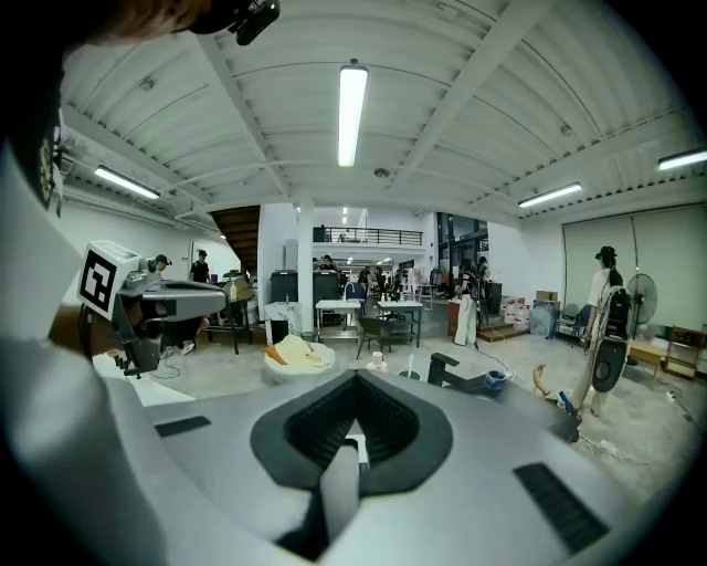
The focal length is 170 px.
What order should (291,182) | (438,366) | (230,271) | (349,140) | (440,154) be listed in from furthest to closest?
(230,271) → (291,182) → (440,154) → (349,140) → (438,366)

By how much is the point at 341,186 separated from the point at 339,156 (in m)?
1.270

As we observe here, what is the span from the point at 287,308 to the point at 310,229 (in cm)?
141.3

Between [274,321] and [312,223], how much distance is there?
1.749 meters

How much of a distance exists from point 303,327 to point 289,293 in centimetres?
69.2

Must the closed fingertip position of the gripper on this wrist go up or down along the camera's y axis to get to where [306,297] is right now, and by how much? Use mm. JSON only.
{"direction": "down", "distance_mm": 169}

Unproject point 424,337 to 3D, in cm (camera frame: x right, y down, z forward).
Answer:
(141.7, 108.1, 321.9)

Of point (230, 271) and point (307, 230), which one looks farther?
point (230, 271)

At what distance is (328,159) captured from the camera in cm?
205.9

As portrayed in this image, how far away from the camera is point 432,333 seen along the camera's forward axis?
3.325 metres

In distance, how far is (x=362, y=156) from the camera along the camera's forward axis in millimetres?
1994

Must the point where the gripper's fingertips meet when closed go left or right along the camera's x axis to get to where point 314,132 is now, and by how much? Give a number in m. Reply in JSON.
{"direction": "left", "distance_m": 0.479}

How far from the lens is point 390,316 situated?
3358mm

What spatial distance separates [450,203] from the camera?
3.006 metres

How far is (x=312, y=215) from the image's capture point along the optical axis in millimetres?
2769

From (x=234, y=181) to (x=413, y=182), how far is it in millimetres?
3191

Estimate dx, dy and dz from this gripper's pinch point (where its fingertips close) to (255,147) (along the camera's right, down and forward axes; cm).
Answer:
(-114.4, -163.6, 131.4)

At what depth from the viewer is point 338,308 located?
2597 millimetres

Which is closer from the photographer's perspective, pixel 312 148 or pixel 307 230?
pixel 312 148

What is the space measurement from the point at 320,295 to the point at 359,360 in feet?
4.676

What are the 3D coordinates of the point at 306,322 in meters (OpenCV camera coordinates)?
(-0.887, 0.663, 2.890)

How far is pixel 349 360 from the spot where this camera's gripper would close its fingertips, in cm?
243.3

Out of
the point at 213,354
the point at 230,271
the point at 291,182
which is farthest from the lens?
the point at 230,271

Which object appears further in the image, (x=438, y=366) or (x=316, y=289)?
(x=316, y=289)

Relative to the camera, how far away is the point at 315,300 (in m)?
3.127

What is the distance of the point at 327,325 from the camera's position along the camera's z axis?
3192 millimetres

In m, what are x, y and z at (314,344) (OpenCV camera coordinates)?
(-0.608, 0.861, 2.320)
